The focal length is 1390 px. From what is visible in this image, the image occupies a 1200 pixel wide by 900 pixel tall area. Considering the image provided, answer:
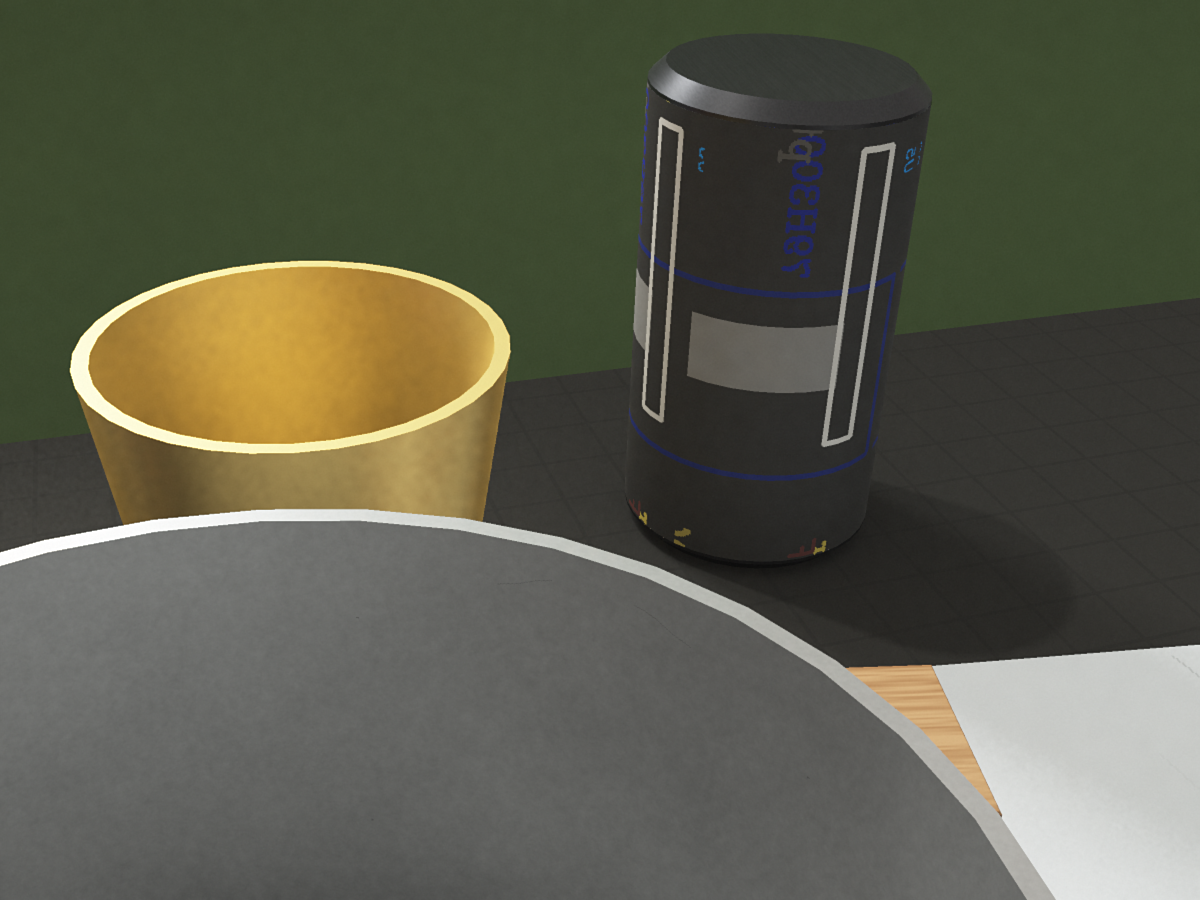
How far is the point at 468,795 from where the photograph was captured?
0.731 feet

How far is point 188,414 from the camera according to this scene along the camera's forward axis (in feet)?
0.97

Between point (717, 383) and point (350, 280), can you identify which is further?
point (717, 383)

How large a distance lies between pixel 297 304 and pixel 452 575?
0.389 feet

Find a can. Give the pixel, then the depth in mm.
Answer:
[768,290], 316 mm

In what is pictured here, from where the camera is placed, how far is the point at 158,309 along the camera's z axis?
28.4 centimetres

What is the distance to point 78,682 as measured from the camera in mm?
202

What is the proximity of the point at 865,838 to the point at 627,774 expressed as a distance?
4.4 centimetres

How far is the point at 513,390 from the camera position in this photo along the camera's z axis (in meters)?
0.44

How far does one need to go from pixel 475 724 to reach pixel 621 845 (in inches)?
1.15

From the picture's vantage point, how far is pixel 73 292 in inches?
24.85

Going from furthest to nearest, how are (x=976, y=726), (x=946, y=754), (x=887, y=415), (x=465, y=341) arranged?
(x=887, y=415), (x=976, y=726), (x=465, y=341), (x=946, y=754)

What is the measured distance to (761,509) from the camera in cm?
34.5

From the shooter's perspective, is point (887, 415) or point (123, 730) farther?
point (887, 415)

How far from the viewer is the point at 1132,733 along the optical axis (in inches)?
12.18

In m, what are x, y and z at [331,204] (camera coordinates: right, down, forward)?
(-0.125, -0.115, 0.650)

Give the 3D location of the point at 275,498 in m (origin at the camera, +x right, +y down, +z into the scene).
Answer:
(-0.055, 0.008, 0.237)

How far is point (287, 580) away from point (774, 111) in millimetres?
155
